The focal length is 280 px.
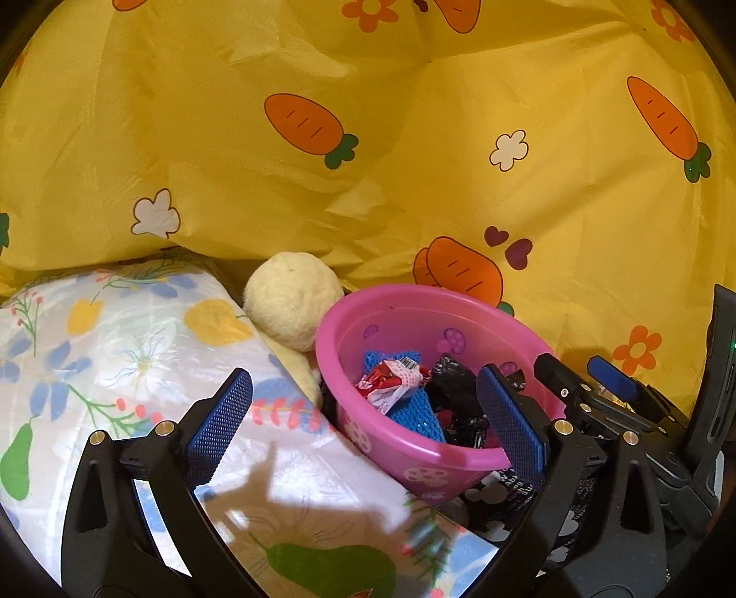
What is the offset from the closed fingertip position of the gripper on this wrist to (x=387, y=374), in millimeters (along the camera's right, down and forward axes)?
(19, 29, 85)

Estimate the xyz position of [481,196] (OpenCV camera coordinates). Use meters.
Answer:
(0.171, -0.141, 0.366)

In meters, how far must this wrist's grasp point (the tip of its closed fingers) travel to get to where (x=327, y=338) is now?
0.09

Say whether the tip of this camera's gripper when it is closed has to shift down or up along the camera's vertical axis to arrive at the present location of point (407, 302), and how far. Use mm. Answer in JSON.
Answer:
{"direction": "up", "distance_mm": 23}

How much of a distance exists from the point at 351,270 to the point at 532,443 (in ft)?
1.69

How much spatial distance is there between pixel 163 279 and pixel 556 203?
53.0 cm

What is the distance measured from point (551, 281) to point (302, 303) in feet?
1.17

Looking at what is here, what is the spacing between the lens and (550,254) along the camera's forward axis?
342 mm

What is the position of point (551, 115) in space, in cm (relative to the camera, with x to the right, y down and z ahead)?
(26.1, -24.8, 26.5)

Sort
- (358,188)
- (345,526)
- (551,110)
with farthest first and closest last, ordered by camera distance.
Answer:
(358,188) → (551,110) → (345,526)

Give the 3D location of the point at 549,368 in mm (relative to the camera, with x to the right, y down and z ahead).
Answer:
(116, 47, 144)

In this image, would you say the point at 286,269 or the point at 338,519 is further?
the point at 286,269

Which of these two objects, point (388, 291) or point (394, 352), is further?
point (394, 352)

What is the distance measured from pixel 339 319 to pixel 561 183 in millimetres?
339

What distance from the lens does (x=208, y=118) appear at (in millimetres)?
261

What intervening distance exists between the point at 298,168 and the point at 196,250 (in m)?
0.20

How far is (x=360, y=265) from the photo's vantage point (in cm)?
55.6

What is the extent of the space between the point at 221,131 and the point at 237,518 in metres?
0.41

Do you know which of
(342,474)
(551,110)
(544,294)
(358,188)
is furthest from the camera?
(358,188)

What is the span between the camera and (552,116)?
265mm

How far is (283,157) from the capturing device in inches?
14.99

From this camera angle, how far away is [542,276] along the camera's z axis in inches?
14.16

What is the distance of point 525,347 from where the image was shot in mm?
279

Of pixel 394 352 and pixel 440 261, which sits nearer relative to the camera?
pixel 394 352

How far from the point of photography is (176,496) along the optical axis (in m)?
0.04

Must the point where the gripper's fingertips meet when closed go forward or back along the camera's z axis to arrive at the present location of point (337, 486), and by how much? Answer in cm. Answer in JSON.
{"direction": "forward", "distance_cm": 4.1}

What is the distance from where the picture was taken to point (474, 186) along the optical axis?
1.226 ft
